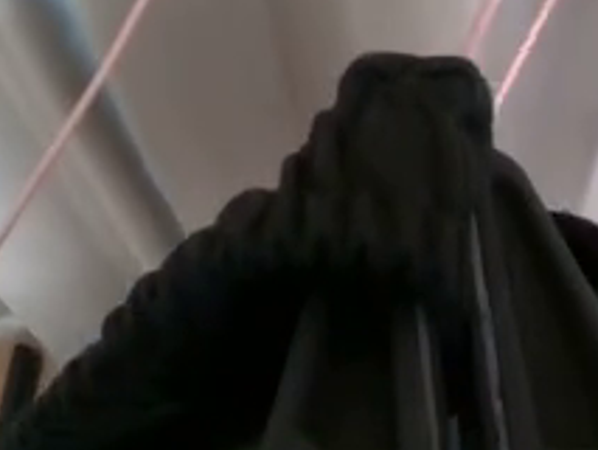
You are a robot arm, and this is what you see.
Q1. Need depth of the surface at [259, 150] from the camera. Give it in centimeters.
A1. Its depth is about 85.5cm.

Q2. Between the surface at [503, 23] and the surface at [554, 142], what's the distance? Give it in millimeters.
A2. About 144mm.

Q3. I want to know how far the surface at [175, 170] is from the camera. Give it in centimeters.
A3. 81.0cm.

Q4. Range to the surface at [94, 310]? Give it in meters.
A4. 1.254m, roughly.

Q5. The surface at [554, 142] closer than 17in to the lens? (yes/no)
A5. no

